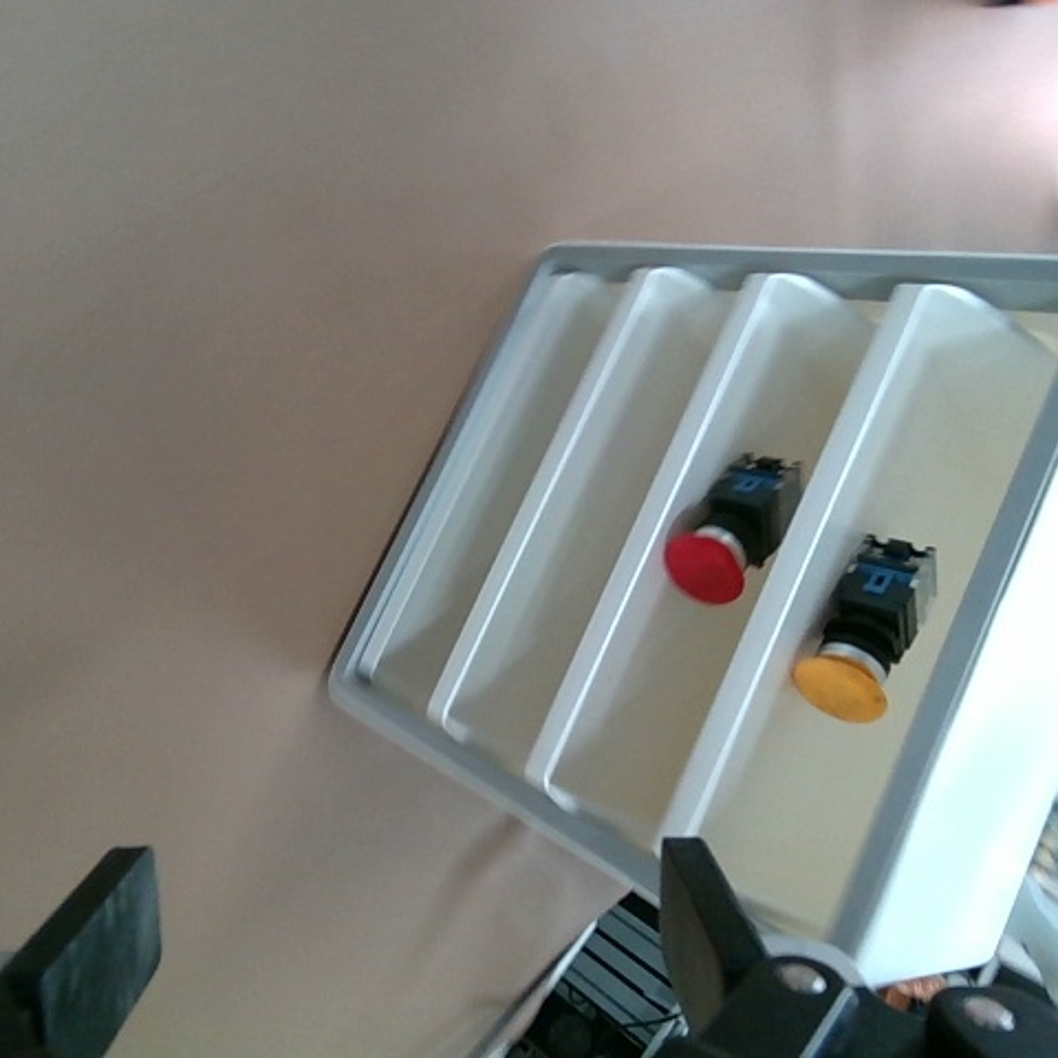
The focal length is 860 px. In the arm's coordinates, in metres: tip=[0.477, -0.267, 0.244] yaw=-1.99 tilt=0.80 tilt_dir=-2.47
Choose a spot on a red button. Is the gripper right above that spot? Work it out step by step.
Red button: at (715, 552)
Where the gripper would land: (4, 513)
Error right in the image ≈ 0.229 m
Error up in the image ≈ -0.036 m
Image right, in the arm's axes = (cos(yaw), sin(yaw)) = (cos(-1.99), sin(-1.99)) = (-0.407, -0.913)
Image up, in the arm's axes = (-sin(yaw), cos(yaw)) = (0.913, -0.407)
Move = error right × image right + error up × image up = 0.229 × (-0.407, -0.913) + (-0.036) × (0.913, -0.407) = (-0.126, -0.194) m
New position = tip + move = (0.477, -0.267) + (-0.126, -0.194) = (0.351, -0.461) m
Length of the move = √((-0.126)² + (-0.194)²) = 0.231 m
Lined up (within 0.02 m)? 0.231 ≥ 0.02, so no
